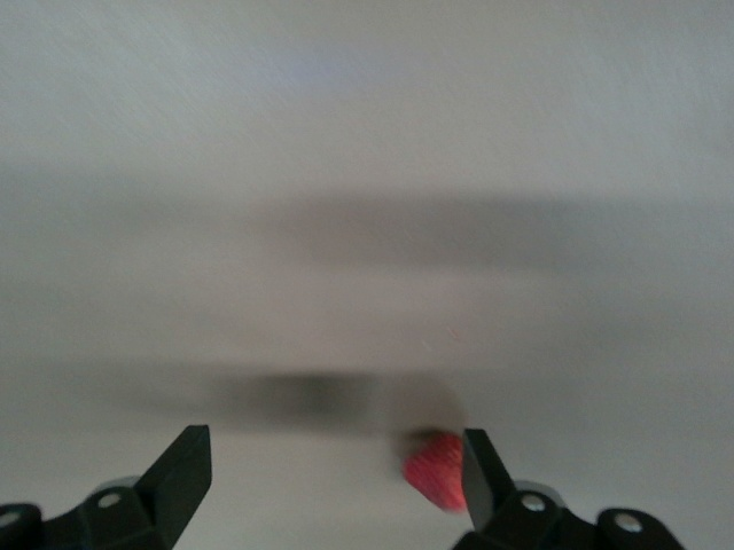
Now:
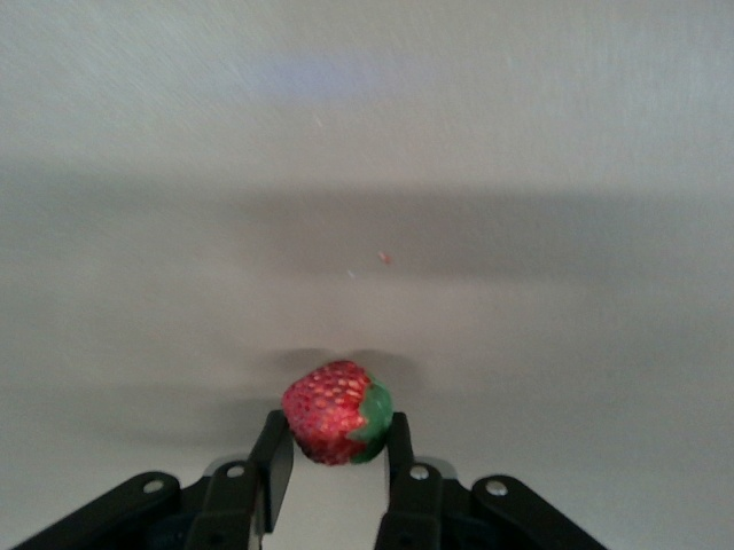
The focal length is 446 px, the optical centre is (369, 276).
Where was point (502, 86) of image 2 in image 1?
[549, 211]
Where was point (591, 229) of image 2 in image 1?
[612, 312]
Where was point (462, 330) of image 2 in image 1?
[512, 387]
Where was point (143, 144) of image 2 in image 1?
[279, 254]
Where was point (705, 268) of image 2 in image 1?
[699, 339]
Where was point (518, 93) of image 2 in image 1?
[561, 216]
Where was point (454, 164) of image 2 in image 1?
[512, 266]
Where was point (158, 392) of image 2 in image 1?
[273, 436]
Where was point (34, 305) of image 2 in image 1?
[183, 371]
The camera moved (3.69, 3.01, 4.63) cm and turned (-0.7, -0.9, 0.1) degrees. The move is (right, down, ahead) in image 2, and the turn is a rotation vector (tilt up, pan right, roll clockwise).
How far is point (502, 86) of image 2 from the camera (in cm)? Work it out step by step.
Same point in image 1: (549, 211)
Lens distortion: small
Corrected for the turn = (549, 211) rotated by (0.7, 0.9, -0.1) degrees = (557, 205)
Shift in y = 205 − 86 = 119 px
Pixels from centre = 205 − 276 = -71 px
Depth = (focal length × move down − pixels from centre × move ahead) / shift = (446 × 3.01 − (-71) × 4.63) / 119 = (1342.46 − (-328.73)) / 119 = 1671.19 / 119 = 14.0 cm
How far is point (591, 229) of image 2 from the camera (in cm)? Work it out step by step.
Same point in image 1: (612, 312)
Lens distortion: small
Corrected for the turn = (612, 312) rotated by (0.7, 0.9, -0.1) degrees = (621, 306)
Shift in y = 306 − 229 = 77 px
Pixels from centre = 306 − 276 = 30 px
Depth = (focal length × move down − pixels from centre × move ahead) / shift = (446 × 3.01 − 30 × 4.63) / 77 = (1342.46 − 138.9) / 77 = 1203.56 / 77 = 15.6 cm
